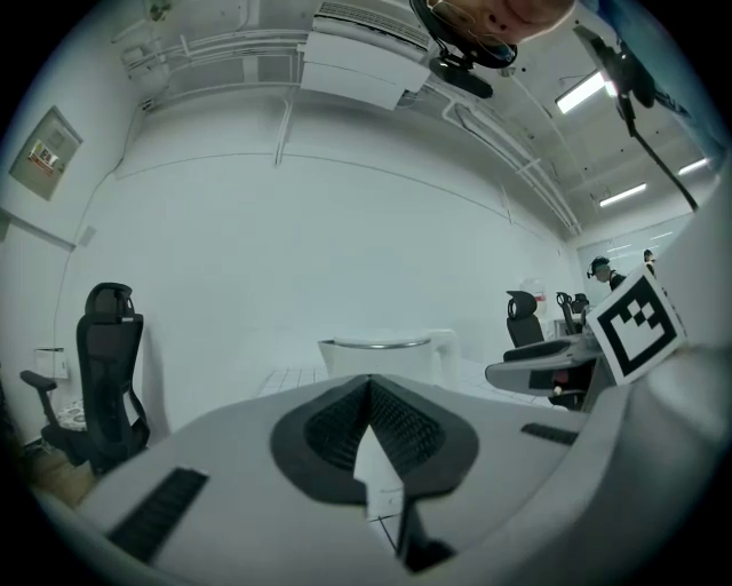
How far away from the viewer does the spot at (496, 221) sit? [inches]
Maybe 63.8 inches.

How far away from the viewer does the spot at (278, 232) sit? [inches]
Maybe 34.7 inches.

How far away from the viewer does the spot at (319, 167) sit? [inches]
Maybe 39.7 inches.

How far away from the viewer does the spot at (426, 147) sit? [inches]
Maybe 55.7 inches.

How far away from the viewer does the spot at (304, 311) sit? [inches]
Maybe 34.7 inches.

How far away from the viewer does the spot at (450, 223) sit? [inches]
Maybe 52.2 inches.

